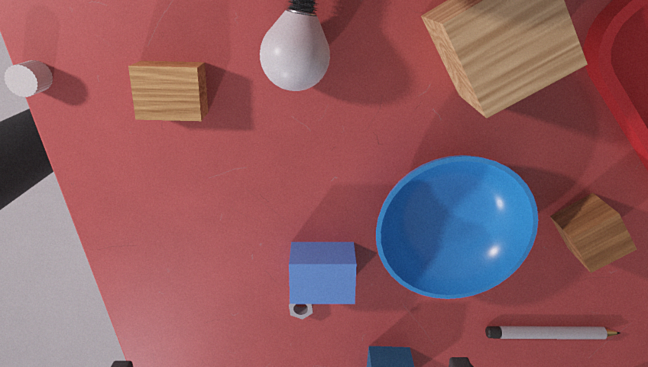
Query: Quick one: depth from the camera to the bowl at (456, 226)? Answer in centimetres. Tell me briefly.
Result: Close to 32.1 centimeters.
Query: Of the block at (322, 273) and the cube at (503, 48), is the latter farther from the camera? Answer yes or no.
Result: no
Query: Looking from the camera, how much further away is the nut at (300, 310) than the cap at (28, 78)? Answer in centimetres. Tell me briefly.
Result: Approximately 7.9 centimeters.
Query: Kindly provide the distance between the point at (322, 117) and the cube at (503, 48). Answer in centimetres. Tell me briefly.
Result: Around 11.2 centimeters, point to point.
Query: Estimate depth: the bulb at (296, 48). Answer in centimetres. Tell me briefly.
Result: Estimated at 24.2 centimeters.
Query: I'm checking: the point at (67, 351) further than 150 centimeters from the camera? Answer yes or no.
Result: no
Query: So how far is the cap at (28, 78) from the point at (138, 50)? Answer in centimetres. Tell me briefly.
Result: Straight line: 6.1 centimeters.
